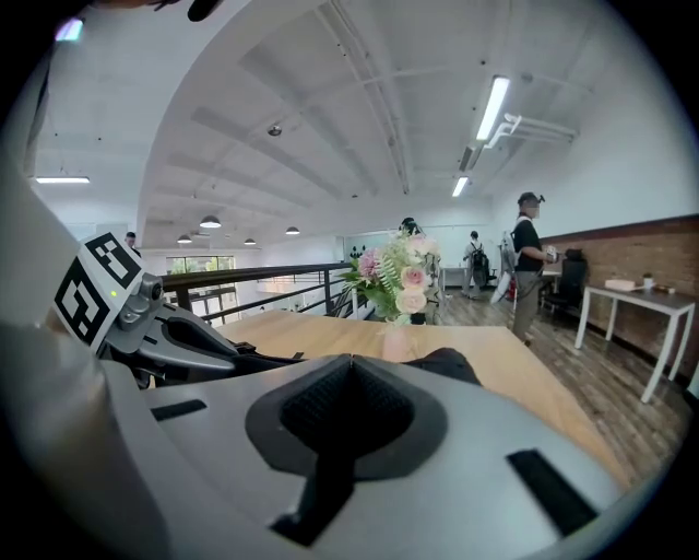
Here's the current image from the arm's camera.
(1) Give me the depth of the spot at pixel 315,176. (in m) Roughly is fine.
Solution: Around 4.2m.
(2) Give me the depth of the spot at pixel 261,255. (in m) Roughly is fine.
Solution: Around 6.1m.
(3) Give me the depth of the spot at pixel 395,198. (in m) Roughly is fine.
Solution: Around 5.3m.
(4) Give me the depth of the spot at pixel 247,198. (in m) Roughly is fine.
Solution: Around 4.5m.
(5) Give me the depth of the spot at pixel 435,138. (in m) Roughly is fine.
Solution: Around 2.5m.
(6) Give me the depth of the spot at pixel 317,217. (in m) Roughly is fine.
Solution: Around 5.8m.
